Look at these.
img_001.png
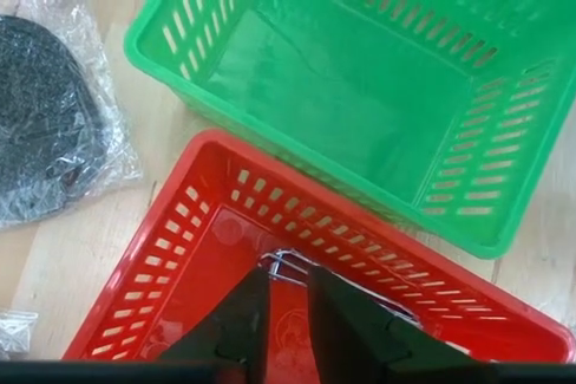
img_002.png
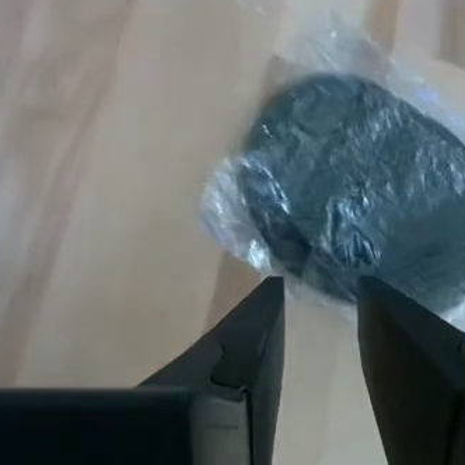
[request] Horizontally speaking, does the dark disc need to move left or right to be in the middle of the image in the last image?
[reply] left
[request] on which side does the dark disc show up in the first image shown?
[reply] left
